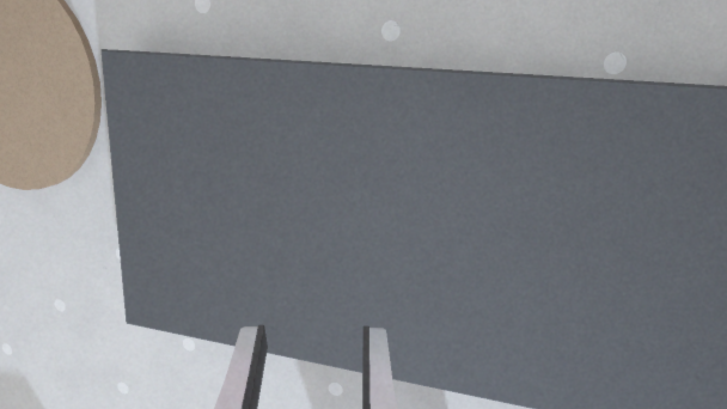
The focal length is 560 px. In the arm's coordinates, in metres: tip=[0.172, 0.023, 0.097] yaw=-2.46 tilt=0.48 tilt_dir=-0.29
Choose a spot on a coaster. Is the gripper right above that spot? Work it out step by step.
Coaster: pixel (29, 84)
Where the gripper would land: (388, 248)
Offset right in the image ≈ -0.160 m
Offset up in the image ≈ 0.052 m
Image right, in the arm's axes = (cos(yaw), sin(yaw)) = (cos(-2.46), sin(-2.46)) = (-0.777, -0.630)
Image up, in the arm's axes = (-sin(yaw), cos(yaw)) = (0.630, -0.777)
Move = offset right · image right + offset up · image up = -0.160 · (-0.777, -0.630) + 0.052 · (0.630, -0.777) = (0.157, 0.060) m
New position = tip + move = (0.172, 0.023) + (0.157, 0.060) = (0.329, 0.083) m
Length of the move = √(0.157² + 0.060²) = 0.168 m
Lined up (within 0.02 m)? 0.168 ≥ 0.02, so no
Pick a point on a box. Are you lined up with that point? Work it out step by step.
Box: pixel (439, 226)
Where the gripper would land: (388, 248)
Offset right in the image ≈ 0.017 m
Offset up in the image ≈ 0.010 m
Image right, in the arm's axes = (cos(yaw), sin(yaw)) = (cos(-2.46), sin(-2.46)) = (-0.777, -0.630)
Image up, in the arm's axes = (-sin(yaw), cos(yaw)) = (0.630, -0.777)
Move = offset right · image right + offset up · image up = 0.017 · (-0.777, -0.630) + 0.010 · (0.630, -0.777) = (-0.007, -0.018) m
New position = tip + move = (0.172, 0.023) + (-0.007, -0.018) = (0.165, 0.005) m
Length of the move = √((-0.007)² + (-0.018)²) = 0.019 m
Lined up (within 0.02 m)? 0.019 < 0.02, so yes
